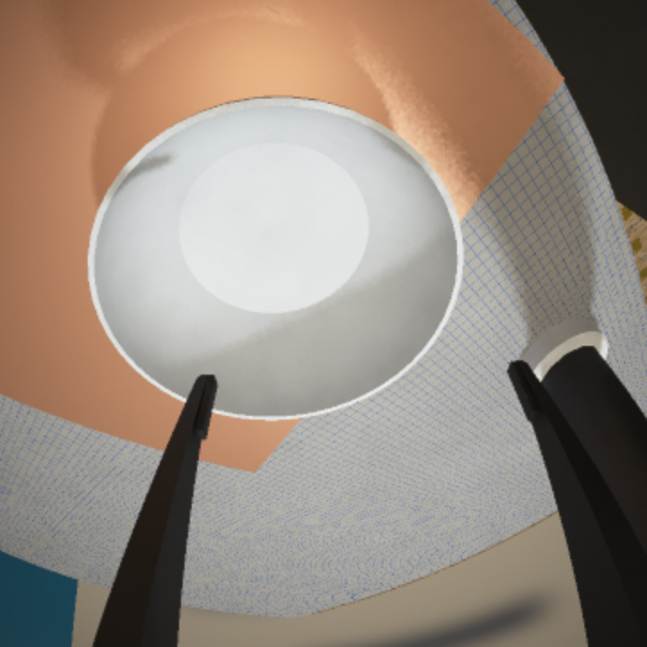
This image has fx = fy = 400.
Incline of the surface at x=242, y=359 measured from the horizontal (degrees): 61
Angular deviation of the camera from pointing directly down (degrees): 40
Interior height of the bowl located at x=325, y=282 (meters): 0.056
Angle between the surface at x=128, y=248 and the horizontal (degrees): 65
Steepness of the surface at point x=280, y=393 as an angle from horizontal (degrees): 78
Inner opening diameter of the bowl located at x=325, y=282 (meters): 0.151
